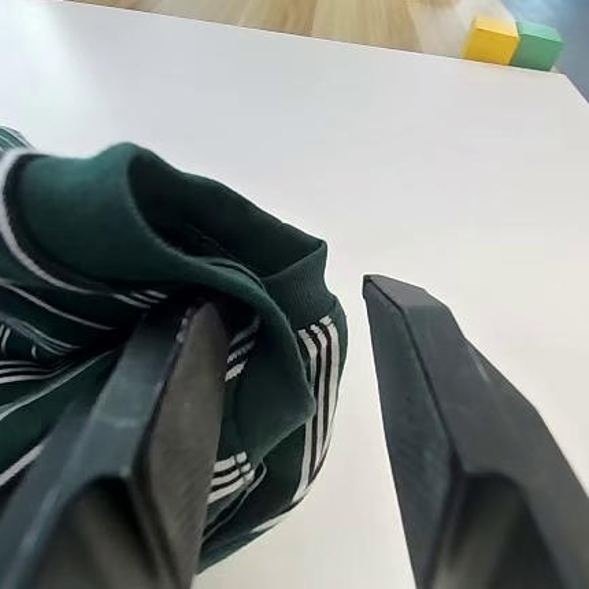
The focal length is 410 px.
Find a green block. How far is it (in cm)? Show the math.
Pixel: (539, 48)
Opposite edges: (534, 67), (542, 24)
Size in the image = sqrt((542 - 534)^2 + (67 - 24)^2) = 44 px
Actual size ≈ 5.0 cm
Depth = focal length * actual size / size in the image = 410 * 5.0 / 44 = 46.6 cm
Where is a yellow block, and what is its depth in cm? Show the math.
Pixel: (493, 40)
Opposite edges: (469, 36), (517, 46)
Size in the image = sqrt((517 - 469)^2 + (46 - 36)^2) = 49 px
Actual size ≈ 5.3 cm
Depth = focal length * actual size / size in the image = 410 * 5.3 / 49 = 44.3 cm
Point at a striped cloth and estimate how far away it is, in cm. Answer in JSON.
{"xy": [6, 266], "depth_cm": 7.1}
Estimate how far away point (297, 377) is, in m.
0.097
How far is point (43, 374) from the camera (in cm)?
9.9
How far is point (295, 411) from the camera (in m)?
0.100
